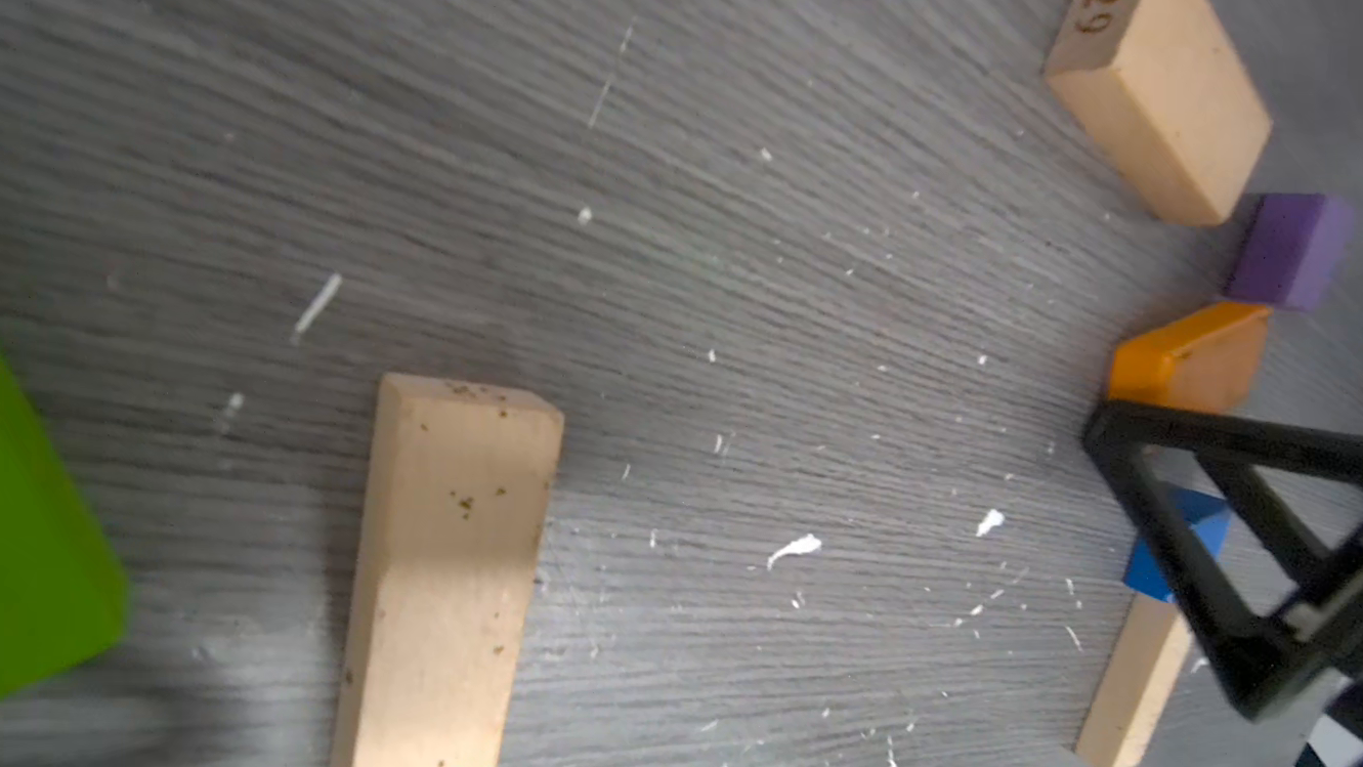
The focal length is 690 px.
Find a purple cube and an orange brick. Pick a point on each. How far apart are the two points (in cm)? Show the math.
Purple cube: pixel (1294, 247), depth: about 20.3 cm
Orange brick: pixel (1186, 366), depth: about 18.5 cm
Offset across the image: about 5.9 cm
Depth offset = 20.3 - 18.5 = 1.8 cm
Distance = sqrt(offset across the image^2 + depth offset^2) = sqrt(5.9^2 + 1.8^2) = 6.2 cm
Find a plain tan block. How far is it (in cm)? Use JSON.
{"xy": [1145, 72], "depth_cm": 13.8}
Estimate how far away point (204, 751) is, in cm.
10.6
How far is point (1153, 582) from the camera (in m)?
0.24
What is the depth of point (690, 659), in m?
0.15
